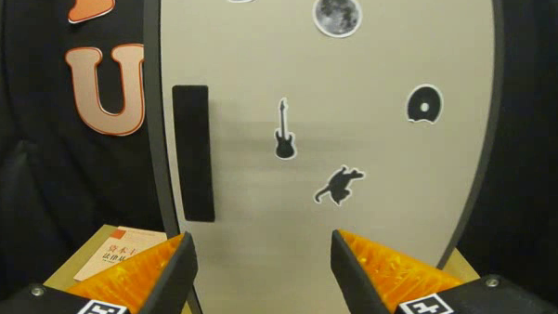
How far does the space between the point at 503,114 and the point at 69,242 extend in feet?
5.198

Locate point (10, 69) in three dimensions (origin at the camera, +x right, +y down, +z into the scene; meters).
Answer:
(-0.841, -0.271, 0.634)

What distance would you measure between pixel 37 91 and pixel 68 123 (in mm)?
162

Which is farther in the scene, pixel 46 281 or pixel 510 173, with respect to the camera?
pixel 510 173

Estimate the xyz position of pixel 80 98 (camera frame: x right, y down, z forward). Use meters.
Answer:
(-0.541, -0.162, 0.689)

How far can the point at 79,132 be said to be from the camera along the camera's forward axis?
2.380 feet

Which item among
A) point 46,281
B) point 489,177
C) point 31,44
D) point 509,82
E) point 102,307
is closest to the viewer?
point 102,307

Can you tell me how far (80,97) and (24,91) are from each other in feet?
0.790

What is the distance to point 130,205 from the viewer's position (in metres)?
0.806

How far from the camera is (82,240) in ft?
2.816

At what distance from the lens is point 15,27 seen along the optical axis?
0.592m

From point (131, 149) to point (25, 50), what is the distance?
51.1 cm

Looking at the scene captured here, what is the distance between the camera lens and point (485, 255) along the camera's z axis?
94.3cm

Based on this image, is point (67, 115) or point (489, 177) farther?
point (489, 177)

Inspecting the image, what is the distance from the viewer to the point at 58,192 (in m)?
0.795

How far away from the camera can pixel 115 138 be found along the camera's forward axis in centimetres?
72.9

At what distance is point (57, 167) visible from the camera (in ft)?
2.507
